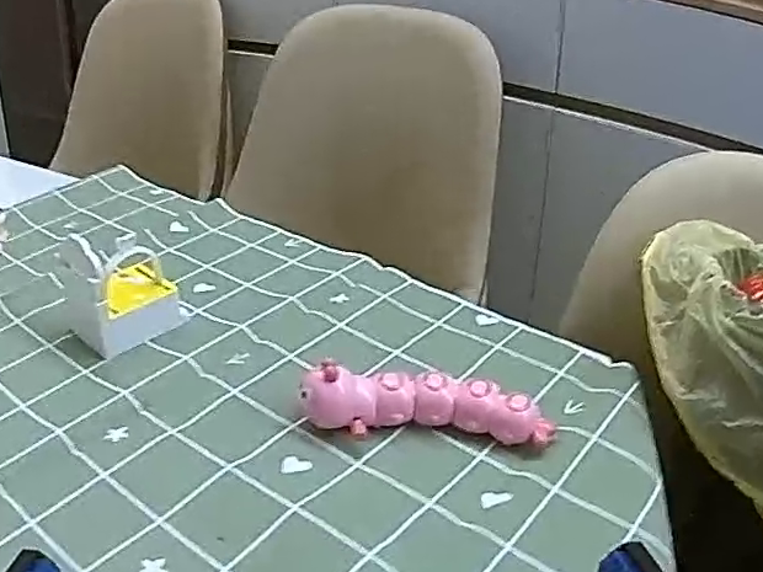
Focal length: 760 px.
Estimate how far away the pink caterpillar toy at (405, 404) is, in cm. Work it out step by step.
True size ≈ 14.2 cm
Endpoints: (299, 393), (549, 421)
Size in pixels = √((549 - 299)² + (421 - 393)²) = 252 px
Depth = focal length · true size / size in pixels = 760 · 14.2 / 252 = 42.8 cm
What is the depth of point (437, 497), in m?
0.390
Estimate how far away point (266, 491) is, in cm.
39.1
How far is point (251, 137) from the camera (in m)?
1.178
